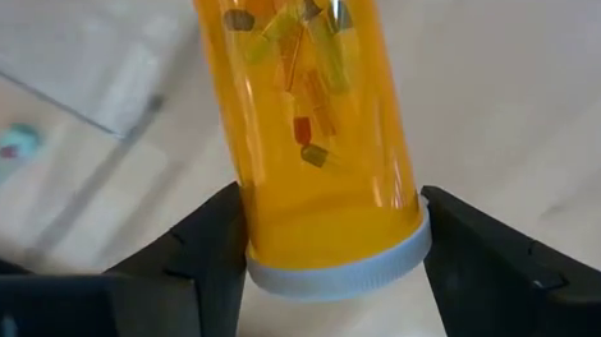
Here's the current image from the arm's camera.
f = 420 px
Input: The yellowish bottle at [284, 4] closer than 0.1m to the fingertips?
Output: Yes
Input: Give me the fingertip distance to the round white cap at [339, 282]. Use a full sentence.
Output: Measured from the fingertips, the round white cap at [339, 282] is 31mm away.
